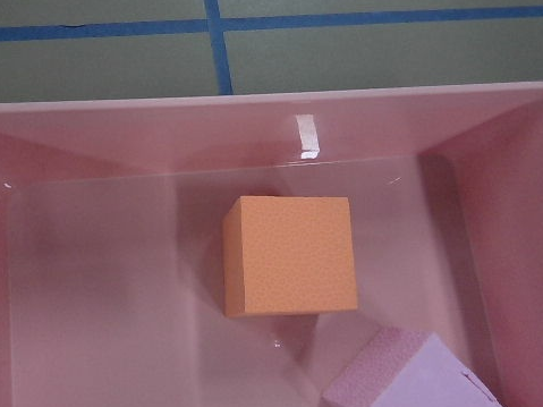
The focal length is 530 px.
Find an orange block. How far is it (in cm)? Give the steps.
Location: (288, 245)
Edges: (288, 197), (291, 313)
Size in the image = √((291 - 288)² + (313 - 197)²) = 116 px
Real size ≈ 6.1 cm
Distance from the camera = focal length × real size / size in the image = 530 × 6.1 / 116 = 27.9 cm
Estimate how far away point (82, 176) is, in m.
0.322
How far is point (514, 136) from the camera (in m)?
0.330
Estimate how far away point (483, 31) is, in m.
0.421
